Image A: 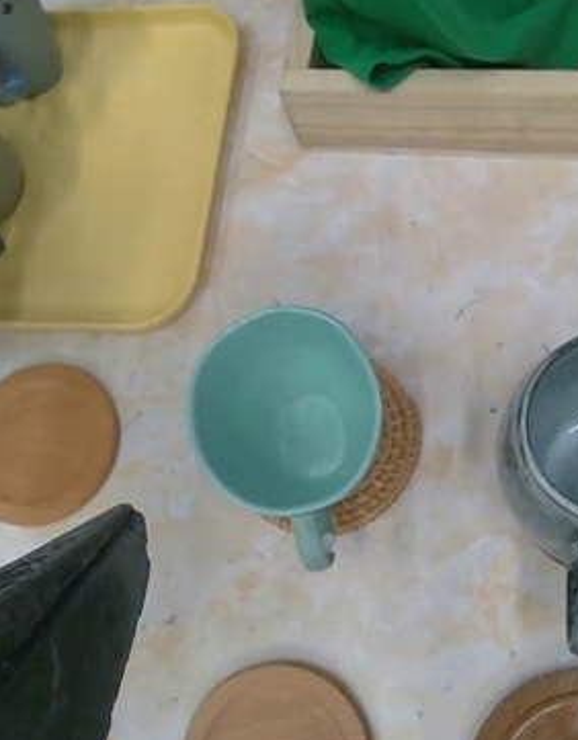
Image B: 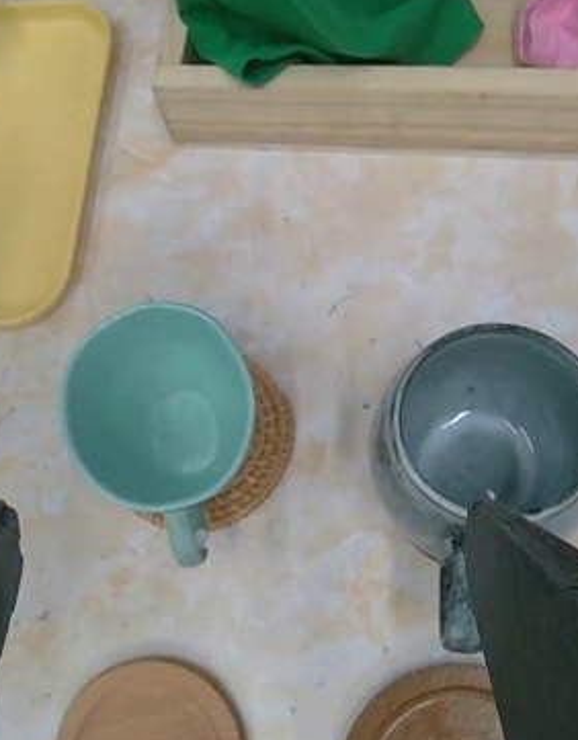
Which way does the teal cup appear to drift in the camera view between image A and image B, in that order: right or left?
left

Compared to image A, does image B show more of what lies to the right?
yes

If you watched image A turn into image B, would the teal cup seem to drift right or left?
left

